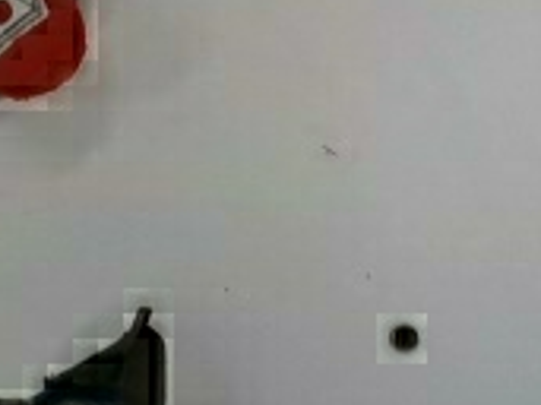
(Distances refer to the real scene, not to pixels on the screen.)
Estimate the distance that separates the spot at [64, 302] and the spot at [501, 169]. Approx. 0.271 m.
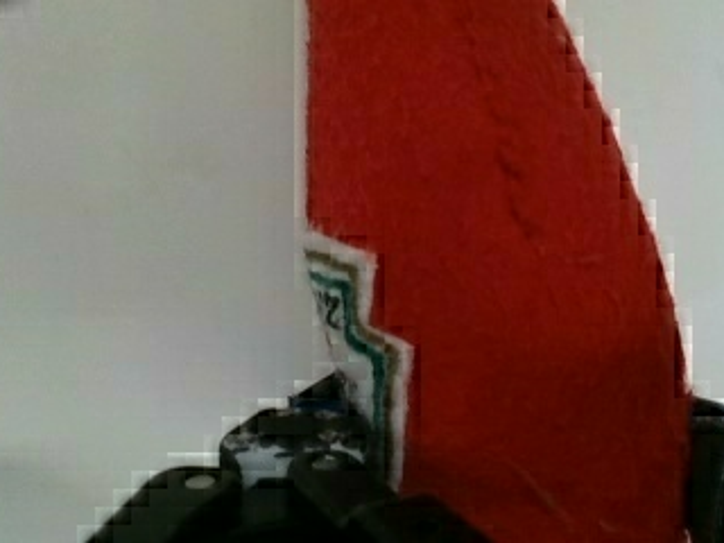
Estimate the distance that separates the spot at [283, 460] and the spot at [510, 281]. Approx. 0.058 m.
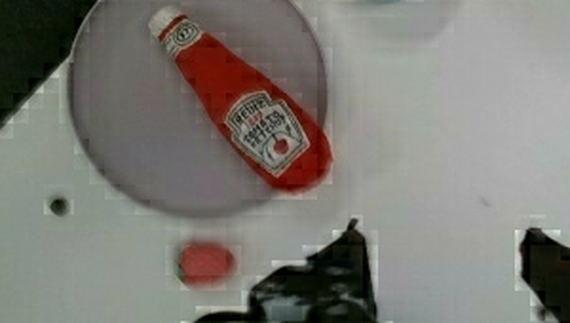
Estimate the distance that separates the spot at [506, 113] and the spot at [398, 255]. Approx. 0.178 m.
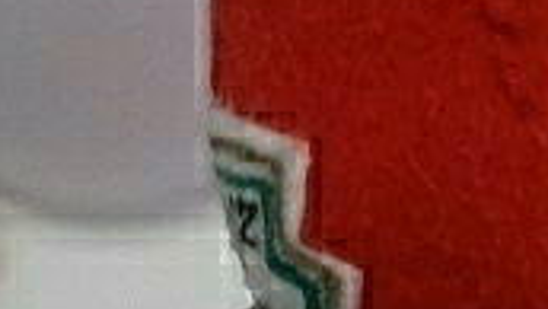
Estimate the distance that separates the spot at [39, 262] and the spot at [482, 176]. Approx. 0.412 m.
